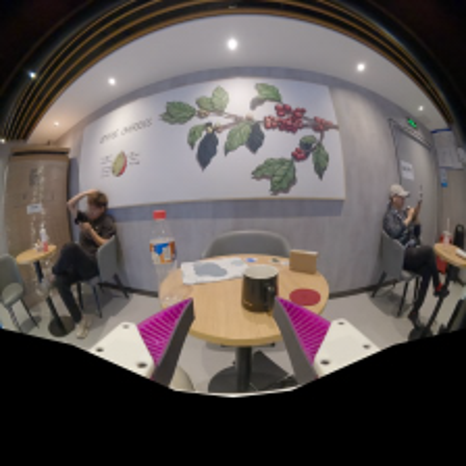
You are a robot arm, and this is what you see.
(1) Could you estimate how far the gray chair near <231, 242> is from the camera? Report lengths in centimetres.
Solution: 142.8
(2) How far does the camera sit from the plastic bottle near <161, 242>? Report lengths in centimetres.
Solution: 39.0
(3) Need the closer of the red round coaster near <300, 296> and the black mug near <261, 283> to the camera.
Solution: black mug
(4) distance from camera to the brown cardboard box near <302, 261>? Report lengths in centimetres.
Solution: 61.8
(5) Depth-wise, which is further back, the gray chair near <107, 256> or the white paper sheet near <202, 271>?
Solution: gray chair
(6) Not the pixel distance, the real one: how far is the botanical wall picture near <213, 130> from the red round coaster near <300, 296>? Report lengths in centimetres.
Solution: 147.4
